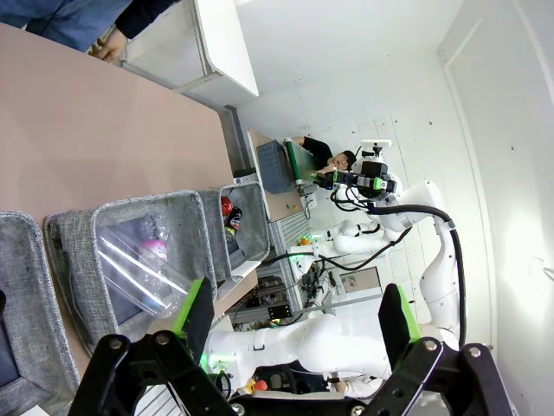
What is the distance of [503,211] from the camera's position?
2.327m

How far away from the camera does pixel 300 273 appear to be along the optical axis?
6.338 ft

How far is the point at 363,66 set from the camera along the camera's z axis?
3100 millimetres

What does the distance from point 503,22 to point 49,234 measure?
263.9 centimetres

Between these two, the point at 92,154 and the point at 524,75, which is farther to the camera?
the point at 524,75

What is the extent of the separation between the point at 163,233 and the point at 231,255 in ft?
0.995

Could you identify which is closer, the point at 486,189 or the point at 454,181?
the point at 486,189

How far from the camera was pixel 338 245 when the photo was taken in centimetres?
185.4

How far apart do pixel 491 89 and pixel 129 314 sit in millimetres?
2844

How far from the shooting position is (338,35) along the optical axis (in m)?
2.429

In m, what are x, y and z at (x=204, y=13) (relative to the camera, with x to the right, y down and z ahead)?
(-0.302, -0.832, 1.104)

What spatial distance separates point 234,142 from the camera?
134.46 inches

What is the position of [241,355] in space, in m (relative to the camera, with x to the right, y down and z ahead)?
(-0.102, 0.417, 0.848)

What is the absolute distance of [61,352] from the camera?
0.867 feet

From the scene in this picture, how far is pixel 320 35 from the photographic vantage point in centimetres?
242.2

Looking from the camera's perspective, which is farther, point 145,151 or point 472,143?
point 472,143

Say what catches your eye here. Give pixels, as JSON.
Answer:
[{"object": "red can", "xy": [227, 209]}]

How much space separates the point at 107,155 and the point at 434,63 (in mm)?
3428
